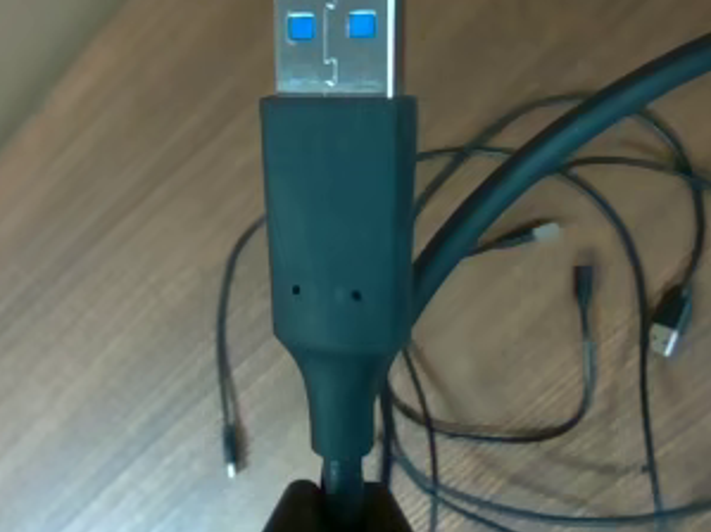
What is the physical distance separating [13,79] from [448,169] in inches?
12.33

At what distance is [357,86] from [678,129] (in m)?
0.355

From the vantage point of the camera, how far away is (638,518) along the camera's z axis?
37.9cm

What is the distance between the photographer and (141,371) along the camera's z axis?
483 millimetres

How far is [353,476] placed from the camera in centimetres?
9.2

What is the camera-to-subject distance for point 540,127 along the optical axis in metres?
0.415

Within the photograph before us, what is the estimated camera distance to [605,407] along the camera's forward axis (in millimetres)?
389

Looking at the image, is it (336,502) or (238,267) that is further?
(238,267)

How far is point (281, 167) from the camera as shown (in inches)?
3.30

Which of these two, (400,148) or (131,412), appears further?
(131,412)

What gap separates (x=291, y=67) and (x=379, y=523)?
4.8cm

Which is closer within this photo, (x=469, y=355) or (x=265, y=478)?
(x=469, y=355)

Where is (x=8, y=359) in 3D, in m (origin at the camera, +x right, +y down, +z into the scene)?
(-0.235, 0.063, 0.520)

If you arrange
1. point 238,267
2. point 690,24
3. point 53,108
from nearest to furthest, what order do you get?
point 690,24, point 238,267, point 53,108

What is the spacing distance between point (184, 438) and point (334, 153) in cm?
41.6

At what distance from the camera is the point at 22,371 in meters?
0.515

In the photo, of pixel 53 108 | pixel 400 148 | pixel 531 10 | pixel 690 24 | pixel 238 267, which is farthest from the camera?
pixel 53 108

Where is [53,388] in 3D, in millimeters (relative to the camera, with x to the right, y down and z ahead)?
(-198, 80, 504)

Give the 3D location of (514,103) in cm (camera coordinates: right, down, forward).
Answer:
(8.7, -8.9, 42.0)

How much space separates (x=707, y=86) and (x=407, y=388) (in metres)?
0.220

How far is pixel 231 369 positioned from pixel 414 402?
0.114 meters

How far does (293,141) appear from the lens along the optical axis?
0.271 feet

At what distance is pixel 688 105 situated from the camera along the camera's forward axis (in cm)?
38.9
